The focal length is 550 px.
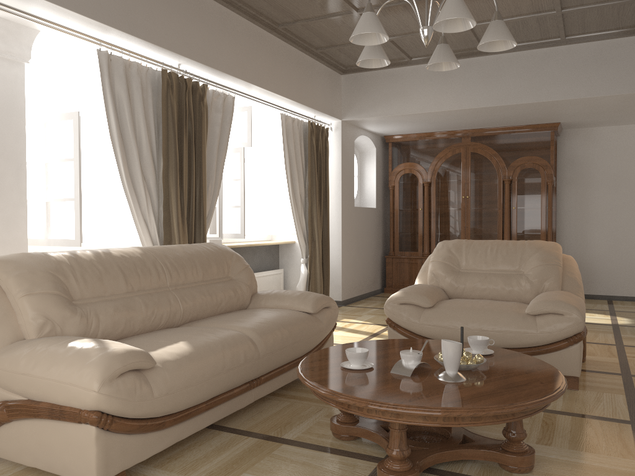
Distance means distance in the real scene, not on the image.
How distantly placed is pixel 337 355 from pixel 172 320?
100 cm

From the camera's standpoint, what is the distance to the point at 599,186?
24.0ft

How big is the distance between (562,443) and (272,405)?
151cm

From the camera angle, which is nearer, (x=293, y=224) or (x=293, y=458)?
(x=293, y=458)

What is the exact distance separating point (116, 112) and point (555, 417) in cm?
339

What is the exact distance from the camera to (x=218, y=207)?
5.16 m

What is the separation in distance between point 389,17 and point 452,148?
9.79 feet

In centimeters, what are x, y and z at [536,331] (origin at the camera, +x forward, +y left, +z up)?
(346, -137, -59)

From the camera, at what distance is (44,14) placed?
10.9 ft

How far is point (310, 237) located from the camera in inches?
249

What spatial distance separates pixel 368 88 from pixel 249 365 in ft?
15.2

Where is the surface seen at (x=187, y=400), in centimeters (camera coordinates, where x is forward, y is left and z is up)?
(238, 56, -70)

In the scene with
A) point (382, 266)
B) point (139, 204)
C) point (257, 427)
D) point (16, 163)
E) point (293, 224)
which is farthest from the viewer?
point (382, 266)

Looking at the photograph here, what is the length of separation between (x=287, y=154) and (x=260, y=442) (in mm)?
3818

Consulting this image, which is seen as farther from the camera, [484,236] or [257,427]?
[484,236]

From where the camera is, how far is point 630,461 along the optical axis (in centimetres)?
238

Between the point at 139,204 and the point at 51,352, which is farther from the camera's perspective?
the point at 139,204

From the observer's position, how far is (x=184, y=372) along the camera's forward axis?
238cm

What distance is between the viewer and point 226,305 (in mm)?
3522

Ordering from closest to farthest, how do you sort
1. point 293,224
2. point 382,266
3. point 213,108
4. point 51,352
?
point 51,352, point 213,108, point 293,224, point 382,266

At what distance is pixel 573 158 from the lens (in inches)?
293

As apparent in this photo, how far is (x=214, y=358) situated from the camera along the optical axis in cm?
258

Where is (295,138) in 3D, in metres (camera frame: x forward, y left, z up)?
(6.13, 0.25, 1.11)
